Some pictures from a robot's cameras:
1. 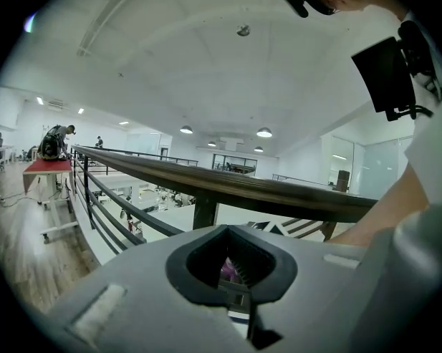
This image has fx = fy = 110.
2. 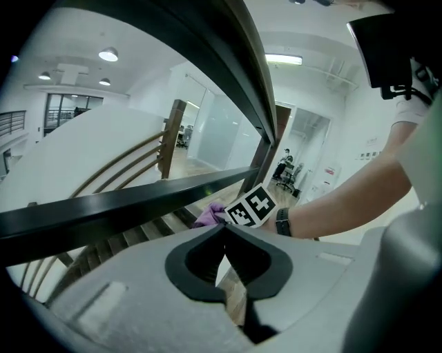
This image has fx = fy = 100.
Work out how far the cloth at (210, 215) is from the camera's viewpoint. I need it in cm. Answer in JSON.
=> {"value_cm": 35}
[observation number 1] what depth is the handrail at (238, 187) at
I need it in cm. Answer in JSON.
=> {"value_cm": 24}
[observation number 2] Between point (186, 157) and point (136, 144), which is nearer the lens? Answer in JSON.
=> {"value": "point (136, 144)"}
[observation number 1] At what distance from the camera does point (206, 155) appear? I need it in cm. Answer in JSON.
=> {"value_cm": 845}
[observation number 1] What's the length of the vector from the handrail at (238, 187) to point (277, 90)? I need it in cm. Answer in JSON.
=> {"value_cm": 386}
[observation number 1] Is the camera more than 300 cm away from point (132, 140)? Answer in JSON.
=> {"value": true}
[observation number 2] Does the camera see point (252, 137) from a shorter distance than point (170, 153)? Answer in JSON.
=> {"value": false}
